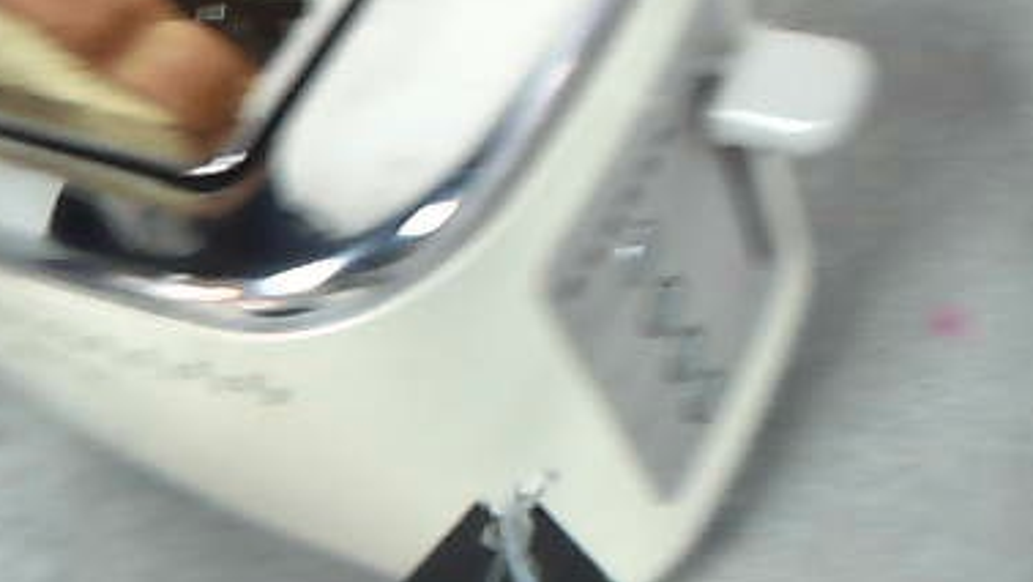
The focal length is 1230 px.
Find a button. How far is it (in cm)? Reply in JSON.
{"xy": [796, 88], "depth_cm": 25.5}
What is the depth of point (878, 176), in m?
0.395
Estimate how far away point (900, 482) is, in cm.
34.0
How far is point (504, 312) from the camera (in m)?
0.223
